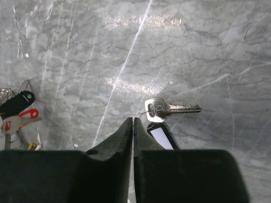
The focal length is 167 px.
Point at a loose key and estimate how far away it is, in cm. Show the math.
Location: (171, 108)
Edge pixels: (145, 110), (201, 110)
Size in pixels = 201 - 145 = 56 px
Physical size: about 5.5 cm
Depth = focal length * physical size / size in pixels = 167 * 5.5 / 56 = 16.4 cm
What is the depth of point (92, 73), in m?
0.187
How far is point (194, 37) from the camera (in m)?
0.132
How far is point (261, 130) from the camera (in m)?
0.132
